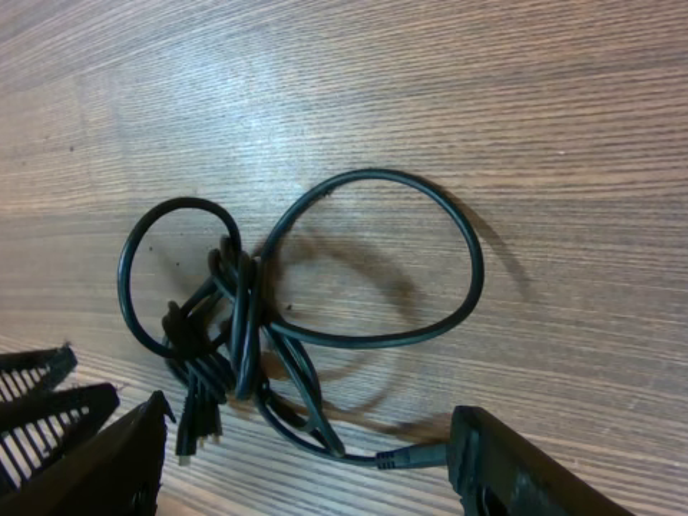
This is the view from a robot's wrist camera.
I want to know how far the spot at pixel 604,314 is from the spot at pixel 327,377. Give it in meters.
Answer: roughly 0.152 meters
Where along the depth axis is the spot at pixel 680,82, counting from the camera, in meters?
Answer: Approximately 0.189 meters.
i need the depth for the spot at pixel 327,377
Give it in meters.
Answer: Looks like 0.284 meters.
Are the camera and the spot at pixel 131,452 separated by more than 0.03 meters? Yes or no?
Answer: yes
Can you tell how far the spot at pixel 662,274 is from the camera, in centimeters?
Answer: The camera is 20.3 centimeters from the spot at pixel 662,274.
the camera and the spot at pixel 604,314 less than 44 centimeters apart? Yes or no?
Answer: yes
